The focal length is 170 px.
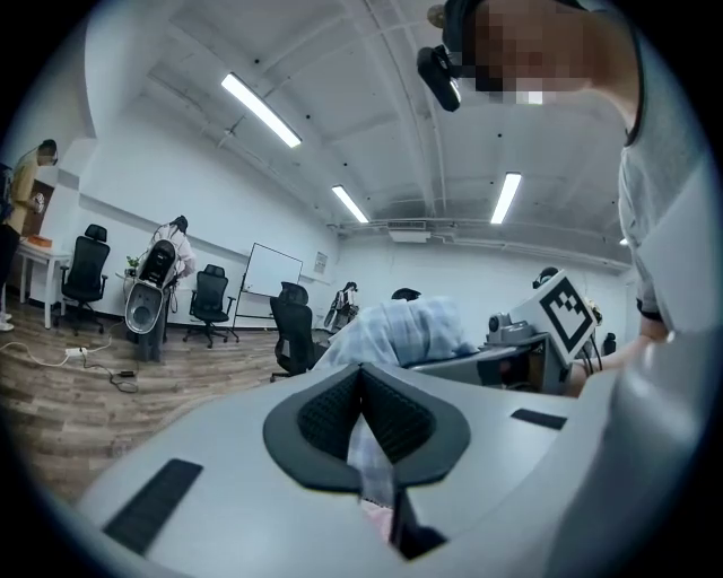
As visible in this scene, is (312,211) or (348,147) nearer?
(348,147)

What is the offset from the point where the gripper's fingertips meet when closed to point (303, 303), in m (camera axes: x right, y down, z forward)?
(-0.453, 0.088, 1.197)

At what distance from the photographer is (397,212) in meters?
3.96

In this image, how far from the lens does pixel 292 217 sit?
3.50m

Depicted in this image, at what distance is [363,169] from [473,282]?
331.3cm

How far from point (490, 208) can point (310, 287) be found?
4.63m

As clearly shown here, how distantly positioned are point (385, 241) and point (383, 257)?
1.635ft

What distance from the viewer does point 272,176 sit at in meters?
2.75

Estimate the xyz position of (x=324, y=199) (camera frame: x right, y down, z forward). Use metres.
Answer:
(-0.818, -2.029, 3.718)

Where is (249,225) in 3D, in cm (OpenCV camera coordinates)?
(-201.1, -109.7, 269.7)

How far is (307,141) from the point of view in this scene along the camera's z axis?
6.972 ft

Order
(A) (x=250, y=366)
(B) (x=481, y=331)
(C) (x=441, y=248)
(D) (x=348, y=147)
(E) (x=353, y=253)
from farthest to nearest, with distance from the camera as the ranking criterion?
(E) (x=353, y=253)
(C) (x=441, y=248)
(B) (x=481, y=331)
(D) (x=348, y=147)
(A) (x=250, y=366)

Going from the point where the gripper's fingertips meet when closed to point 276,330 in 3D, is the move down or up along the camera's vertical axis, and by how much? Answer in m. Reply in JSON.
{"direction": "down", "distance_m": 0.941}

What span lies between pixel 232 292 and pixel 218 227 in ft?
3.75

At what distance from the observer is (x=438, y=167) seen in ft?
7.83

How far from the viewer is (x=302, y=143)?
2.19 m

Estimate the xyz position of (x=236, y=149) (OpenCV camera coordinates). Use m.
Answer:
(-2.053, -2.276, 2.018)

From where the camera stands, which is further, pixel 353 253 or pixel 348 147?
pixel 353 253

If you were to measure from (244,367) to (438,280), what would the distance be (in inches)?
156.33

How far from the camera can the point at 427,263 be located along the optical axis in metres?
3.97

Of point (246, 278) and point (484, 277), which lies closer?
point (246, 278)

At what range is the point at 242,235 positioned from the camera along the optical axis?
2.63 m

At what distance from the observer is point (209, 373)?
1.26 meters

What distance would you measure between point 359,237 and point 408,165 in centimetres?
262.6

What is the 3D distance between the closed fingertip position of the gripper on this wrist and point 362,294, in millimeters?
4376

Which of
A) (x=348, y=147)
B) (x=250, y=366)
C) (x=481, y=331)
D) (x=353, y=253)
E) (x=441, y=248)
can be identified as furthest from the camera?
(x=353, y=253)

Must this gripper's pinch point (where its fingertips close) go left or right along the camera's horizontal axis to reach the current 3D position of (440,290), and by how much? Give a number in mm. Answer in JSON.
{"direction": "right", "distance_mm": 1846}
